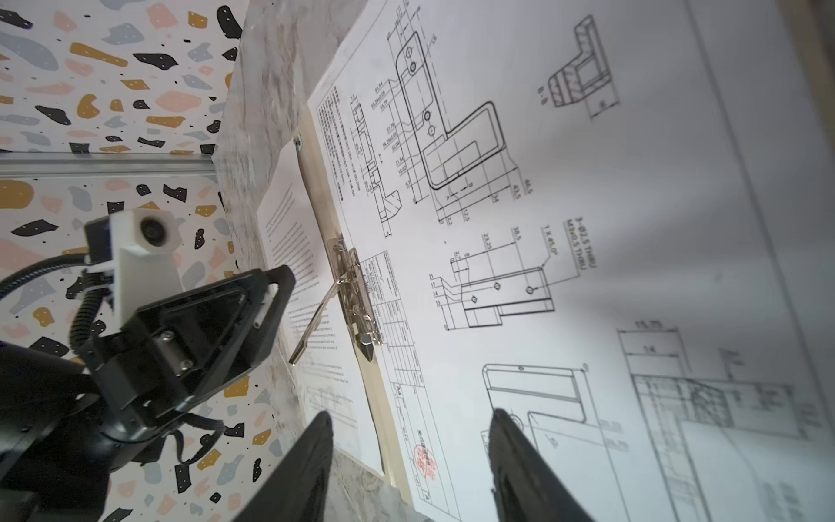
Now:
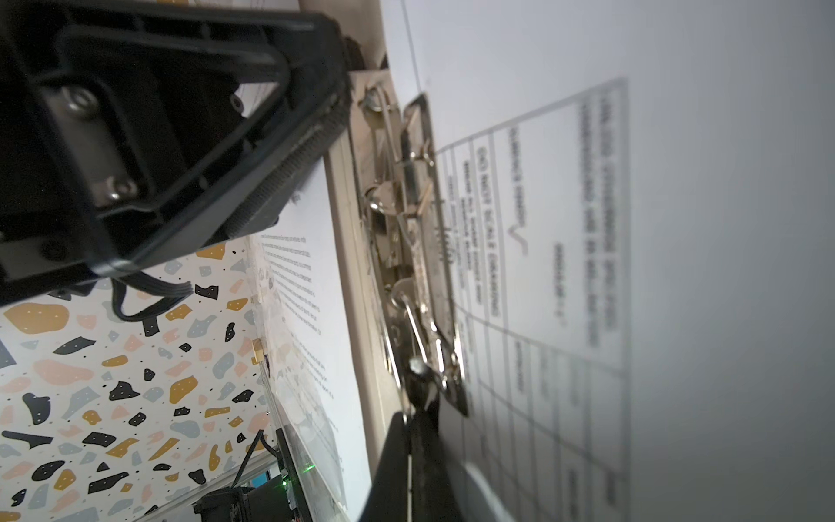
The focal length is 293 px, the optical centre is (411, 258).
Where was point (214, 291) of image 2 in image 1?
[241, 429]
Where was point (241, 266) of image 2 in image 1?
[263, 398]
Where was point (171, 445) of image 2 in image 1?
out of view
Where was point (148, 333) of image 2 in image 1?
[180, 489]
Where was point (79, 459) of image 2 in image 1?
out of view
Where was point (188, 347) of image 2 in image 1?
[218, 497]
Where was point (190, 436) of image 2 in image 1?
out of view
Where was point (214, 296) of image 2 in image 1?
[241, 435]
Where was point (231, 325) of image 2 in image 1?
[258, 462]
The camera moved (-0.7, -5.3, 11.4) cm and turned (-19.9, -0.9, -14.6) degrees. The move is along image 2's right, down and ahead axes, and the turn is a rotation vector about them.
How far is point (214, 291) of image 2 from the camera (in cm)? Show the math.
In image 1: (241, 429)
Lens distortion: small, but non-square pixels can throw off triangulation
Estimated depth ≈ 60.5 cm
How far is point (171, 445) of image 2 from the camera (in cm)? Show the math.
In image 1: out of view, so can't triangulate
Estimated depth ≈ 63.8 cm
